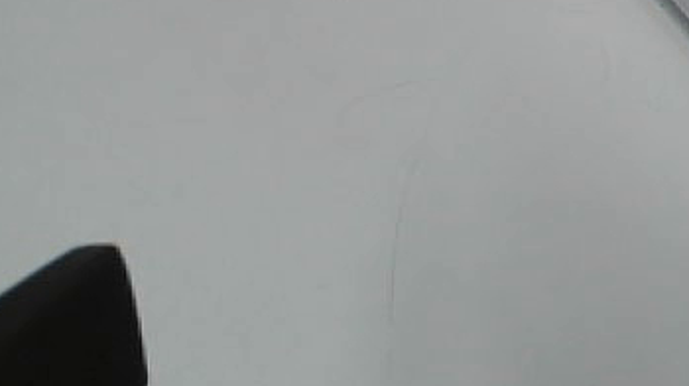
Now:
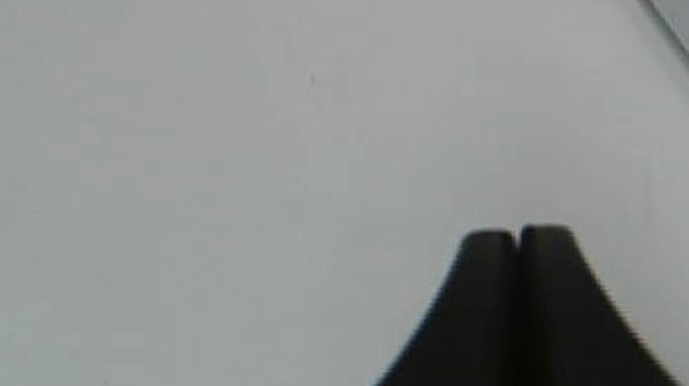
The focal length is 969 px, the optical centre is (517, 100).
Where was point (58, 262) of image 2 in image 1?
[137, 116]
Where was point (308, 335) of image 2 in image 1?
[336, 163]
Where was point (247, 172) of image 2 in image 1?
[284, 54]
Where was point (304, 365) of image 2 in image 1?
[334, 182]
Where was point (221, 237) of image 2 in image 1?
[265, 98]
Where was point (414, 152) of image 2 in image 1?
[417, 39]
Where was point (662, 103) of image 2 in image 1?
[616, 3]
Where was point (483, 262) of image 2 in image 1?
on the gripper
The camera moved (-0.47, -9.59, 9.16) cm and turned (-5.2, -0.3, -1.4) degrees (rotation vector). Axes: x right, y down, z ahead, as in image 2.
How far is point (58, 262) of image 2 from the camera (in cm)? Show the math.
Match in image 1: (137, 116)
Lens distortion: small
With the camera's turn undone = (137, 116) rotated by (5.2, 0.3, 1.4) degrees = (142, 19)
Shift in y = 19 - 262 = -243 px
Pixels from centre = 19 - 100 = -81 px
Depth = (focal length × move down - pixels from centre × move ahead) / shift = (969 × (-9.59) - (-81) × 9.16) / (-243) = (-9292.71 - (-741.96)) / (-243) = -8550.75 / (-243) = 35.2 cm
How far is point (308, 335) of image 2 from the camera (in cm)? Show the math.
Match in image 1: (336, 163)
Lens distortion: small
With the camera's turn undone = (336, 163) rotated by (5.2, 0.3, 1.4) degrees = (341, 71)
Shift in y = 71 - 335 = -264 px
Pixels from centre = 71 - 100 = -29 px
Depth = (focal length × move down - pixels from centre × move ahead) / shift = (969 × (-9.59) - (-29) × 9.16) / (-264) = (-9292.71 - (-265.64)) / (-264) = -9027.07 / (-264) = 34.2 cm
